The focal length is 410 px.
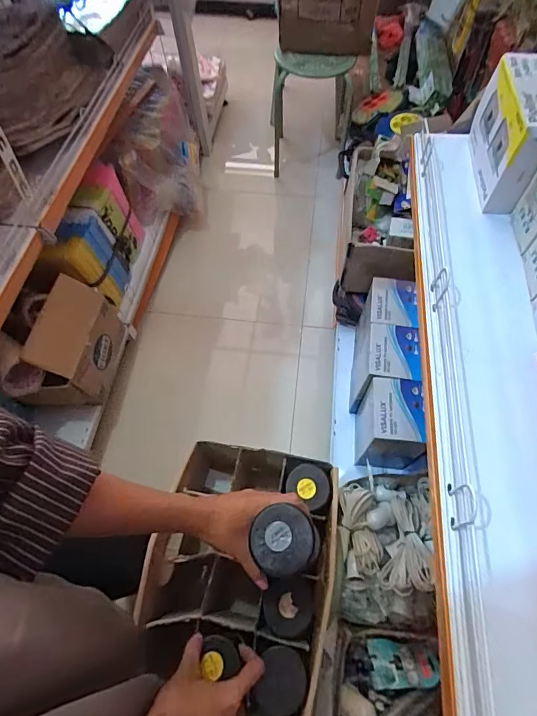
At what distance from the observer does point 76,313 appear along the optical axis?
1036 millimetres

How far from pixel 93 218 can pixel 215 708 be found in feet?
3.718

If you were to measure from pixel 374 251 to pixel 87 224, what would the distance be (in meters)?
0.798

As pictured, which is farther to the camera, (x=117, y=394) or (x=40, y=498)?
(x=117, y=394)

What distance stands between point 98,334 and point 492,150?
38.95 inches

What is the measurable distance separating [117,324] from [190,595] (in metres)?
0.790

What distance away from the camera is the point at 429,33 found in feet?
5.853

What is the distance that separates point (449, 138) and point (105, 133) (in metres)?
0.963

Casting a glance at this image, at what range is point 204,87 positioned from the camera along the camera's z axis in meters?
1.803

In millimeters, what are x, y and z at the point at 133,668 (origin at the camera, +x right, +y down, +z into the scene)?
(-117, 267, 410)

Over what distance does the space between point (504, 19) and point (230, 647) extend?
1366mm

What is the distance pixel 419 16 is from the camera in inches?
79.81

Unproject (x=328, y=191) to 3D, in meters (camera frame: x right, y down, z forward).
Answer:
(0.300, -0.847, 1.955)

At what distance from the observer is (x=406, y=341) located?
93.0 cm

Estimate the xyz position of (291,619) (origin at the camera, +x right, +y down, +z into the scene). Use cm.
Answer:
(3.0, 30.8, 54.5)

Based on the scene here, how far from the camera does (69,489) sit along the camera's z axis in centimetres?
31.0

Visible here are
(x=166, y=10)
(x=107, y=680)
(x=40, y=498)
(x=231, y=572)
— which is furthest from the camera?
(x=166, y=10)

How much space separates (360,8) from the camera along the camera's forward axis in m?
1.266

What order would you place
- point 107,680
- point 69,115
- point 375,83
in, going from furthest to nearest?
1. point 375,83
2. point 69,115
3. point 107,680

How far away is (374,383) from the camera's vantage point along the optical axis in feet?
2.969

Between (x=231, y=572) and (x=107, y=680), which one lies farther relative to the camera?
(x=231, y=572)

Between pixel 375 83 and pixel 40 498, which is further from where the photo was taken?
pixel 375 83

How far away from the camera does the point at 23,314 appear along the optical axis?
1079 mm
